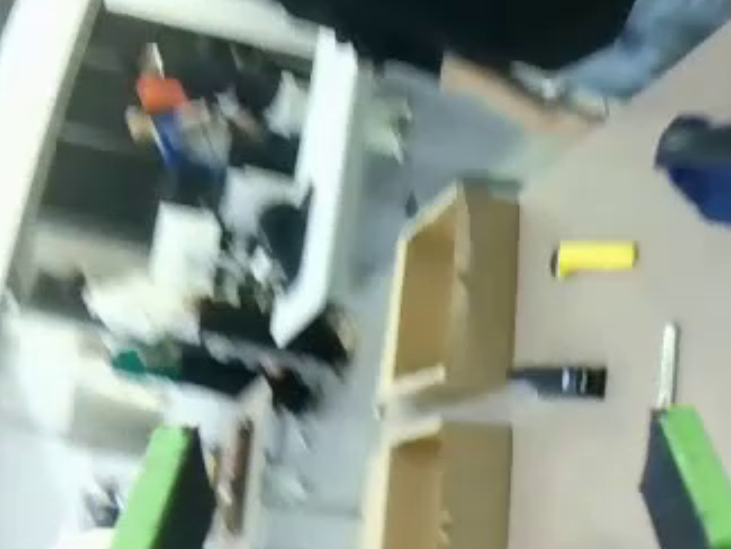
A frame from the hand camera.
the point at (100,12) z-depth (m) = 5.895
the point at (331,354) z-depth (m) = 5.317
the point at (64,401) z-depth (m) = 6.381
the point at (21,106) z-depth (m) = 5.893
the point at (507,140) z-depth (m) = 3.407
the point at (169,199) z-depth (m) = 6.394
